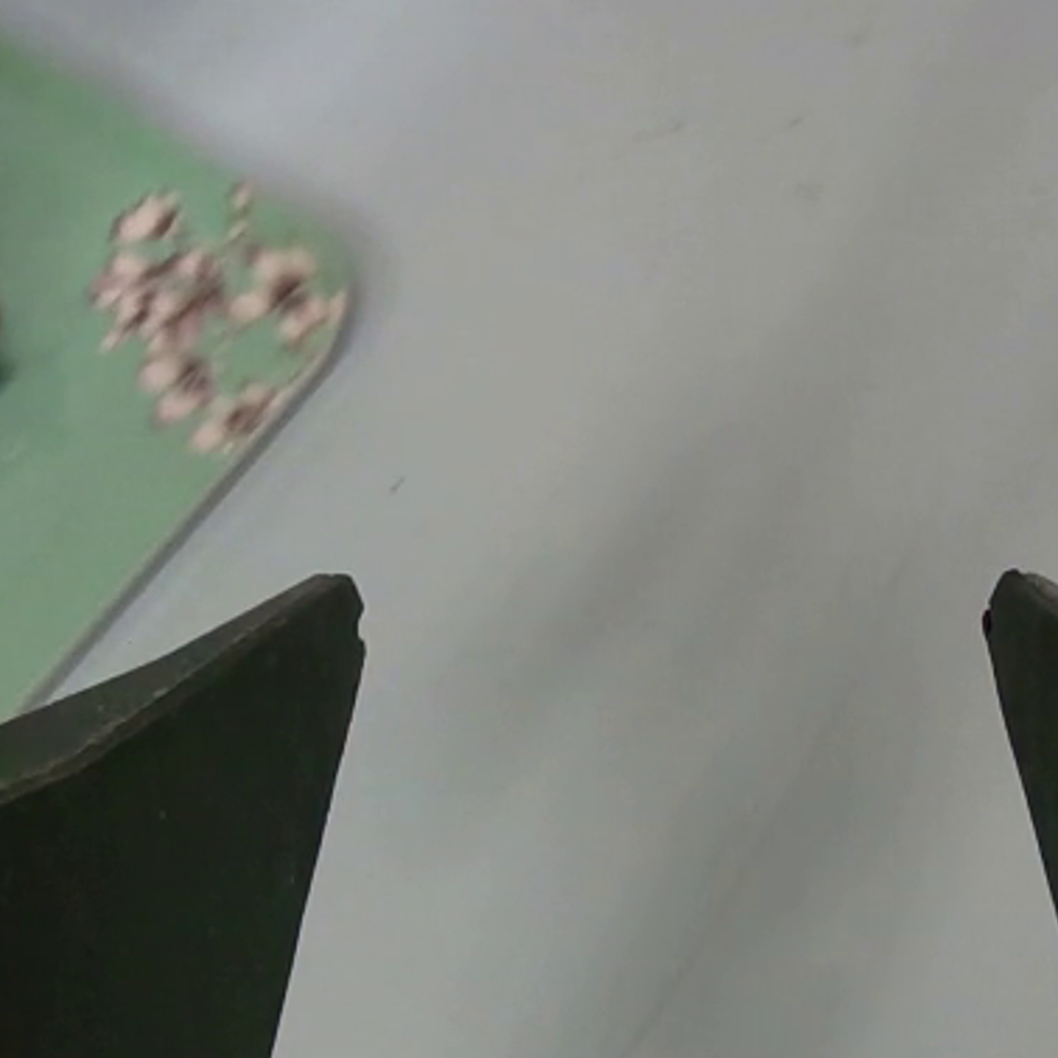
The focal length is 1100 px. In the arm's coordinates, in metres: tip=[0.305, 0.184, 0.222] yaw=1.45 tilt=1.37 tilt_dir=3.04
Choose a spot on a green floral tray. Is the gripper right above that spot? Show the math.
Green floral tray: pixel (174, 303)
Spot straight below the gripper: (760, 837)
Error right in the image ≈ -0.224 m
Error up in the image ≈ 0.207 m
Image right, in the arm's axes = (cos(yaw), sin(yaw)) = (cos(1.45), sin(1.45)) = (0.121, 0.993)
Image up, in the arm's axes = (-sin(yaw), cos(yaw)) = (-0.993, 0.121)
Move = error right * image right + error up * image up = -0.224 * (0.121, 0.993) + 0.207 * (-0.993, 0.121) = (-0.233, -0.197) m
New position = tip + move = (0.305, 0.184) + (-0.233, -0.197) = (0.072, -0.013) m
Length of the move = sqrt((-0.233)^2 + (-0.197)^2) = 0.305 m
Lined up (within 0.02 m)? 0.305 >= 0.02, so no
